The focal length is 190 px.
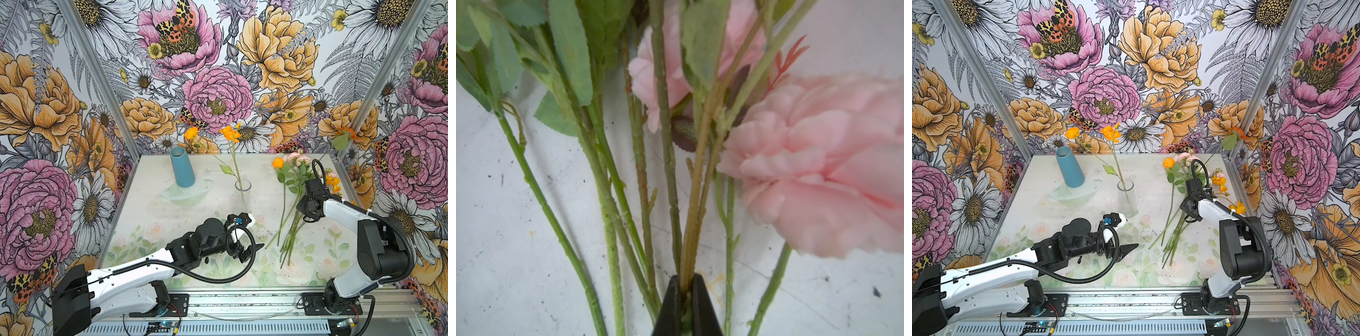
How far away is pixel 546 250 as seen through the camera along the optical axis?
0.16 m

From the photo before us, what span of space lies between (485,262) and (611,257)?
0.435 ft

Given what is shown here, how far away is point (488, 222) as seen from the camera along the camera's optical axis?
17.2cm

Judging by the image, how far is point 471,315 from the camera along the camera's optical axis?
0.18 metres

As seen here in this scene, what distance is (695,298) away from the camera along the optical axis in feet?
0.24

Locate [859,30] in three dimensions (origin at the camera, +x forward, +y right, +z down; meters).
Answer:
(0.103, 0.100, -0.071)

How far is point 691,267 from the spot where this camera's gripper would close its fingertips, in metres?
0.01

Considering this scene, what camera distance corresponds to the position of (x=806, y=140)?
61mm

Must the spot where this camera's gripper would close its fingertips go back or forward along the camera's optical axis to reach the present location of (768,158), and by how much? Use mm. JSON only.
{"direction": "back", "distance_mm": 27}

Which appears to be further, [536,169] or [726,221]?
[536,169]

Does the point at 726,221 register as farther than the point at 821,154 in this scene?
Yes

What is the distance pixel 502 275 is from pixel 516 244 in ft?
0.11

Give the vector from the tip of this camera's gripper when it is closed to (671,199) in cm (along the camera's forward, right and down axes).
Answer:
(2.9, -1.0, -3.5)

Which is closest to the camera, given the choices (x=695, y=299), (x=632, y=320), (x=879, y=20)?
(x=695, y=299)

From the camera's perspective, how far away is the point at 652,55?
8.4 cm

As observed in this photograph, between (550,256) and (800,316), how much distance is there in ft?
0.62

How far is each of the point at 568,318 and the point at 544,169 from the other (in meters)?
0.11

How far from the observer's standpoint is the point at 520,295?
0.16m

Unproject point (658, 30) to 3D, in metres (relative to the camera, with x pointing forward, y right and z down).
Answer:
(0.081, -0.009, -0.053)

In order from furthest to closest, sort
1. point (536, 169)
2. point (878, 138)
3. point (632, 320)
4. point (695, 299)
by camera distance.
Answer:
point (536, 169) > point (632, 320) > point (695, 299) > point (878, 138)

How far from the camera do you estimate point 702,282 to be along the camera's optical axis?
85mm

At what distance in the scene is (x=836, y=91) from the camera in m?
0.06

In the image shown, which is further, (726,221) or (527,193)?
(527,193)

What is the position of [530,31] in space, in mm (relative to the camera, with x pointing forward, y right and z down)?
(102, -76, -65)

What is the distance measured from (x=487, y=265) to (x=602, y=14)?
0.712 ft

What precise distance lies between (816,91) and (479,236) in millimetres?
267

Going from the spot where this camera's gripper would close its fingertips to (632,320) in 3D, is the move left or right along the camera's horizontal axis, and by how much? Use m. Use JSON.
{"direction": "left", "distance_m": 0.039}
